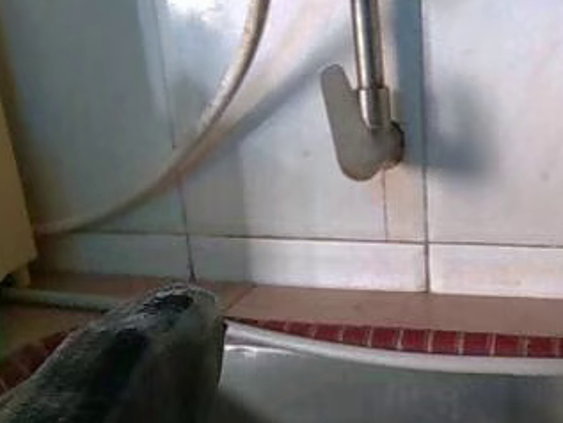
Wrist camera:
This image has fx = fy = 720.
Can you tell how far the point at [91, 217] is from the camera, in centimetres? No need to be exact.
59 cm
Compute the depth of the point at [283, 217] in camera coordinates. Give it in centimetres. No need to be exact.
53 cm
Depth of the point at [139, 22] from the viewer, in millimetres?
537 mm
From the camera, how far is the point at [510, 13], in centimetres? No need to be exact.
44 cm
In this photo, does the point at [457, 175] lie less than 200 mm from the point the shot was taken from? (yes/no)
no
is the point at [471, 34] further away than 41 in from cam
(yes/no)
no
